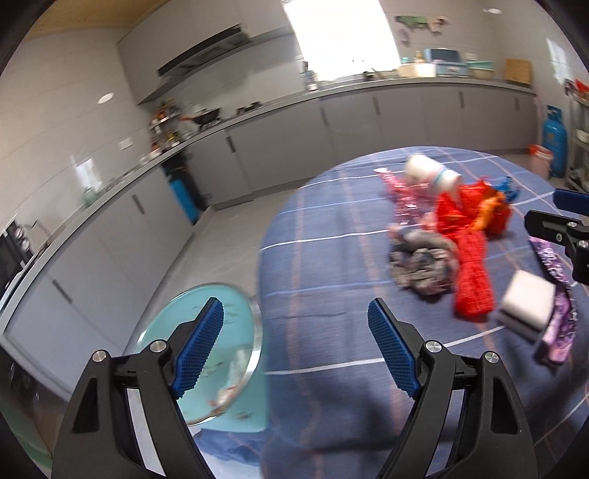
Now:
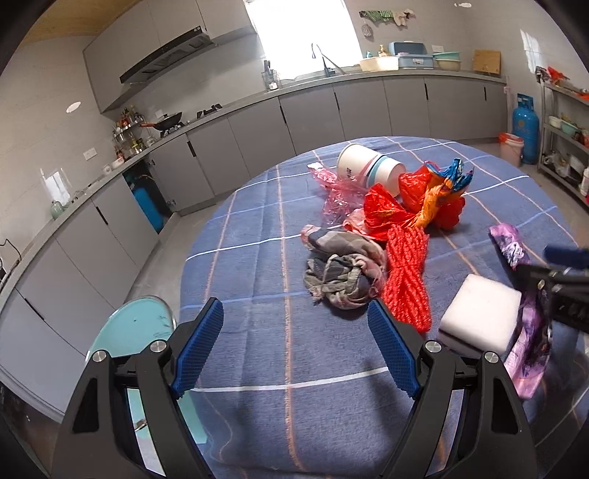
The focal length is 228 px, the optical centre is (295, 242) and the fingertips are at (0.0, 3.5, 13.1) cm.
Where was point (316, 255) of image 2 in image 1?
[402, 249]
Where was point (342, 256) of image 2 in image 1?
[429, 249]
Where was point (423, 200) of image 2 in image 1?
[480, 209]
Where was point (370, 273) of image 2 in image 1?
[451, 264]
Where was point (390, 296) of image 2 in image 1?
[463, 284]
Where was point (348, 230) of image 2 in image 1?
[425, 230]
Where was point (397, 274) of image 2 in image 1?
[467, 267]
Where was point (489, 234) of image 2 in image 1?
[528, 240]
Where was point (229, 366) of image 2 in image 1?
[333, 345]
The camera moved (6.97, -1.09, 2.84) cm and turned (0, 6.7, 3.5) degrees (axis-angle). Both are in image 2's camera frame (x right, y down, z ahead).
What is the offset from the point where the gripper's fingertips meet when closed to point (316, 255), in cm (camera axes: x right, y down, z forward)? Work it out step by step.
Match in image 1: (402, 249)
Lens distortion: too large to triangulate
Depth by eye ≈ 21.6 cm
Right of the camera = (x - centre x) × depth / focal length = (316 - 295) × 21.6 / 228 = 2.0 cm
Down from the camera = (y - centre y) × depth / focal length = (255 - 242) × 21.6 / 228 = 1.2 cm
Offset = (right, down, depth) - fingertips = (2.0, 1.2, 21.6) - (0.0, 3.5, 13.1) = (2.0, -2.3, 8.5) cm
Would closing now pinch that exact spot? no
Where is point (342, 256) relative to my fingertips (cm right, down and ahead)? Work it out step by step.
Match in image 1: (429, 249)
Lens distortion: too large to triangulate
Depth by eye ≈ 19.2 cm
Right of the camera = (x - centre x) × depth / focal length = (342 - 295) × 19.2 / 228 = 4.0 cm
Down from the camera = (y - centre y) × depth / focal length = (256 - 242) × 19.2 / 228 = 1.2 cm
Offset = (right, down, depth) - fingertips = (4.0, 1.2, 19.2) - (0.0, 3.5, 13.1) = (4.0, -2.3, 6.1) cm
Would closing now pinch that exact spot? no
